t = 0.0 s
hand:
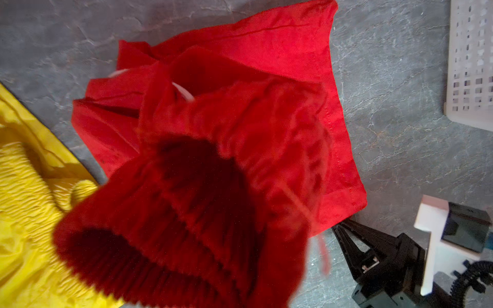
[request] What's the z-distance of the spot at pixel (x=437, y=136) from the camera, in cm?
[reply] 27.5 centimeters.
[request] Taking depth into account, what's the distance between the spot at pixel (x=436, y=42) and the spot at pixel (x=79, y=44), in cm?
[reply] 47.6 centimeters.
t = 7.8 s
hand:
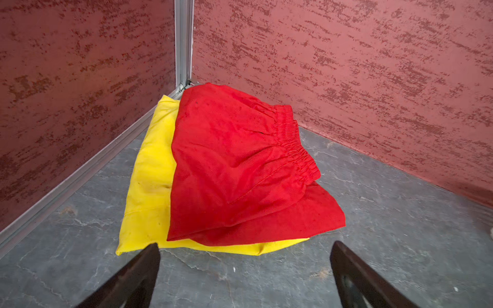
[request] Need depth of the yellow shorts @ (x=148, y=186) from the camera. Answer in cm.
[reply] 25.7 centimeters.
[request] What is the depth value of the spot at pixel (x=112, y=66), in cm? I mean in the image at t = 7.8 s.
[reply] 31.0 centimeters.
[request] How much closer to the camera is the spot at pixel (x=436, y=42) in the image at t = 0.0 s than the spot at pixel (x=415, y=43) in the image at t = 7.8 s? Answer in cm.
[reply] 10.1 centimeters.
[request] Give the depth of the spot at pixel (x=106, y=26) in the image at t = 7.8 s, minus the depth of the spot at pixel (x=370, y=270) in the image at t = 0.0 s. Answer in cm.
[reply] 6.9 centimeters.
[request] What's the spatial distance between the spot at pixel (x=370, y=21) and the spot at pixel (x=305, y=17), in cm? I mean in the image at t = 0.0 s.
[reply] 10.5 centimeters.
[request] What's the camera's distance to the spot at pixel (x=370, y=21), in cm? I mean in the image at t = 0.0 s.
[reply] 23.6 centimeters.
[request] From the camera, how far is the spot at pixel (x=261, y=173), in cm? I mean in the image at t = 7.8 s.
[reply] 28.9 centimeters.
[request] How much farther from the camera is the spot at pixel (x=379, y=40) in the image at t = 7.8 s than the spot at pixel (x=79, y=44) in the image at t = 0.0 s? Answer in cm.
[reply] 16.2 centimeters.
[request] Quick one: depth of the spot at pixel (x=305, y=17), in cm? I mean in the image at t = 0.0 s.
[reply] 20.7 centimeters.
